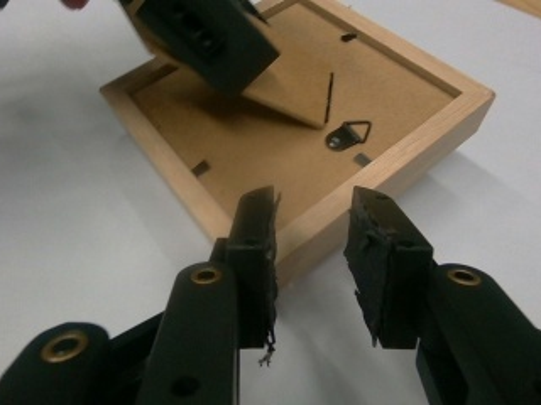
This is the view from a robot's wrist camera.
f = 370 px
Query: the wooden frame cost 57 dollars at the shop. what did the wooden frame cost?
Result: it cost 57 dollars.
Query: How far does the camera sit from the spot at x=291, y=95? In meters, please. Tell me briefly.
Result: Roughly 0.142 m.
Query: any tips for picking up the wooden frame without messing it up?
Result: grip it by its solid wooden edges and avoid pressing on the thin backing.
Query: Going by depth from the camera, is the spot at x=230, y=388 the nearer one relative to the spot at x=440, y=110? True or false?
Result: true
Query: Estimate how far from the lens the spot at x=330, y=85 is. In meters, please. Answer in a sentence.
Result: The depth is 0.156 m.
Query: Tell me if the spot at x=518, y=237 is nearer to the camera than 0.31 m. True or false?
Result: true
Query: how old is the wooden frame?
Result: can't tell from the photo
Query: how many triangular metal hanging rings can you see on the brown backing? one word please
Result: one
